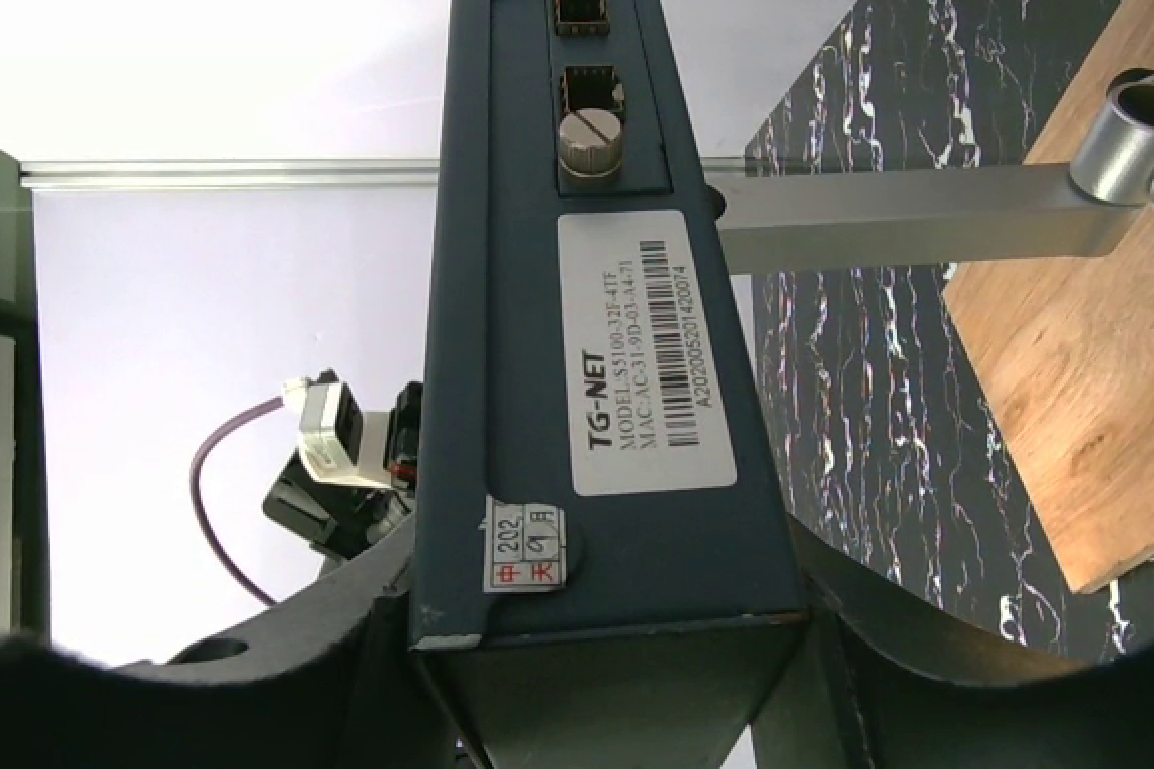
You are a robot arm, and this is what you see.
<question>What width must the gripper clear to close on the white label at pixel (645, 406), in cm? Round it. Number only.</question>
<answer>2</answer>
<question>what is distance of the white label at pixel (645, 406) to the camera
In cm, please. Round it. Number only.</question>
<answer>10</answer>
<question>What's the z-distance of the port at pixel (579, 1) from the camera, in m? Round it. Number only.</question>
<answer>0.16</answer>
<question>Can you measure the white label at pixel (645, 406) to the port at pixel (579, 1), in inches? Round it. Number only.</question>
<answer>4</answer>
